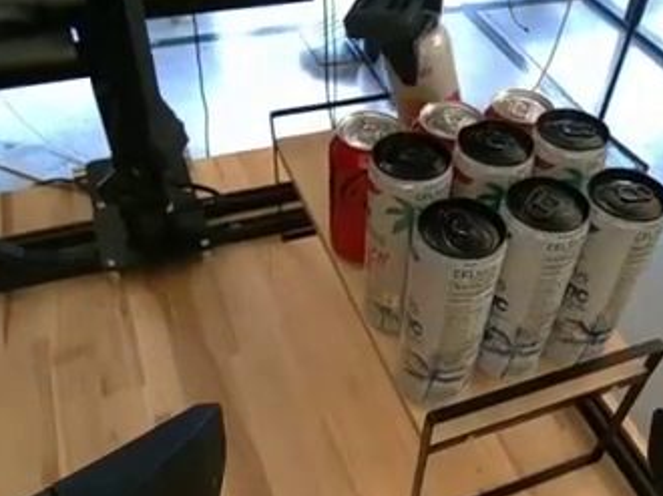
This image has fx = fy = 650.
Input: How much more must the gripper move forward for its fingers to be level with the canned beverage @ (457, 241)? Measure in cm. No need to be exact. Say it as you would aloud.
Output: Twenty-eight centimetres
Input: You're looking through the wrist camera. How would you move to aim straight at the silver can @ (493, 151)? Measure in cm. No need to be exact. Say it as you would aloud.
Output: Six centimetres to the right, one centimetre up
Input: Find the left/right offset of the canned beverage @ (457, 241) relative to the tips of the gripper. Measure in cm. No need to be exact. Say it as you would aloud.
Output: Three centimetres to the right
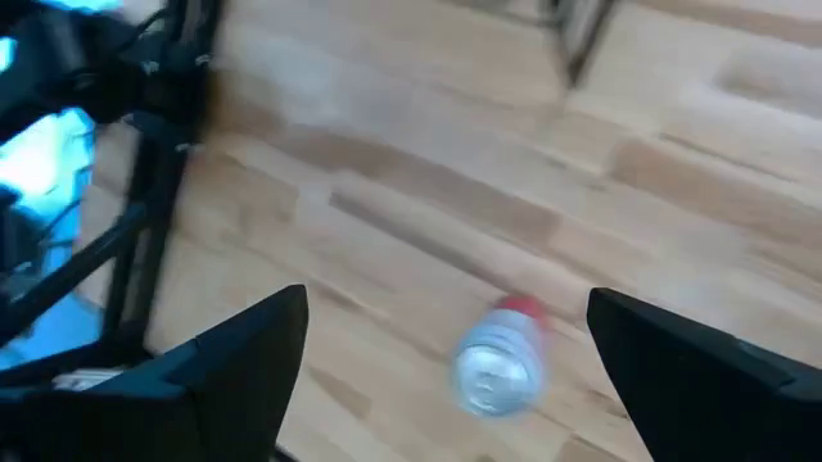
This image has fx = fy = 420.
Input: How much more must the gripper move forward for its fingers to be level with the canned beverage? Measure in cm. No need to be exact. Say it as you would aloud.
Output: Thirteen centimetres
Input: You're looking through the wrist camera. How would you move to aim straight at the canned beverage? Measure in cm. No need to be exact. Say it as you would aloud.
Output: Four centimetres to the right, thirteen centimetres down
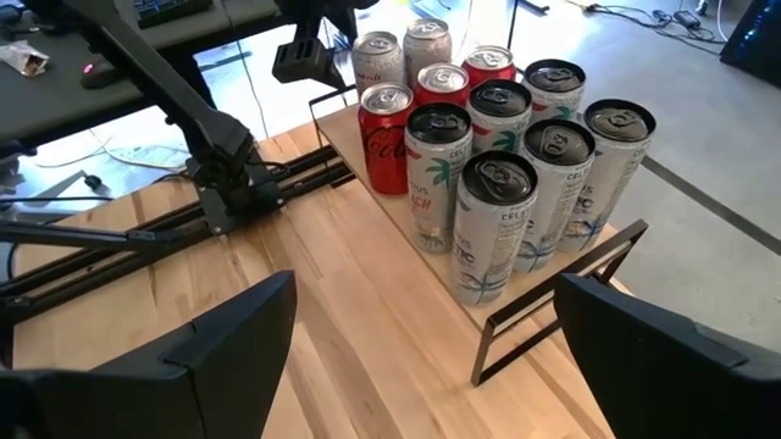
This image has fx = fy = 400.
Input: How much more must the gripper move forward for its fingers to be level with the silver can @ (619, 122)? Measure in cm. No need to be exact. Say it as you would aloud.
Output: Twenty-three centimetres
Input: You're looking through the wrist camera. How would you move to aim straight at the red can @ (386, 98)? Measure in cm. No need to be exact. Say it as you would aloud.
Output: Two centimetres to the left, three centimetres up
